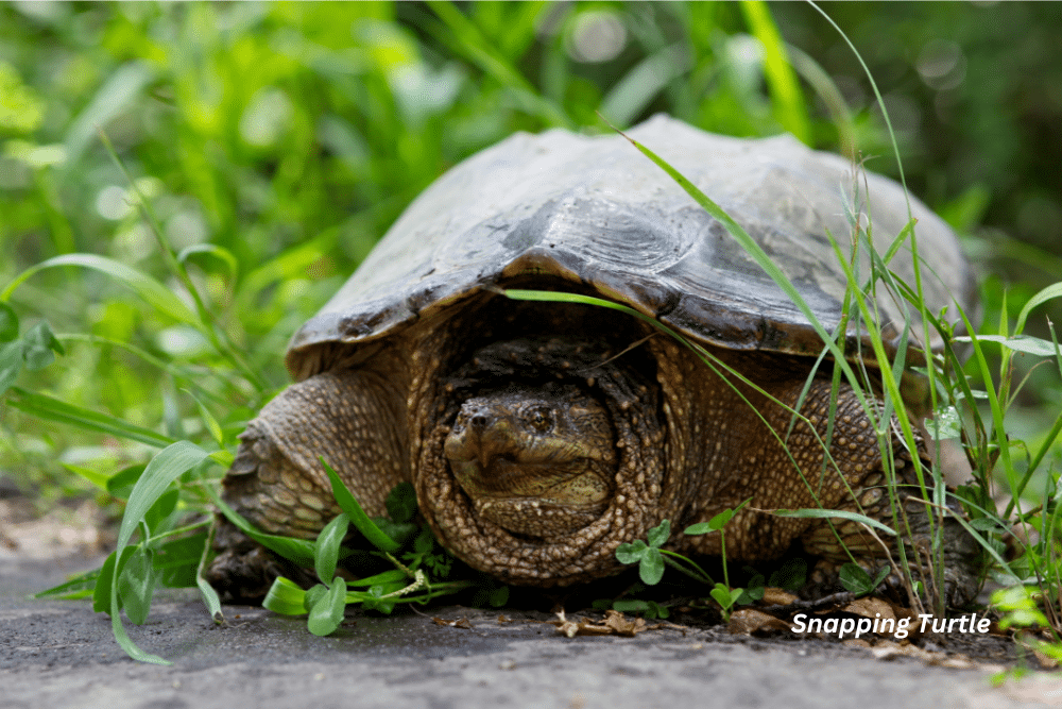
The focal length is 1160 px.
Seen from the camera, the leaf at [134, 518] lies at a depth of 0.424 metres.
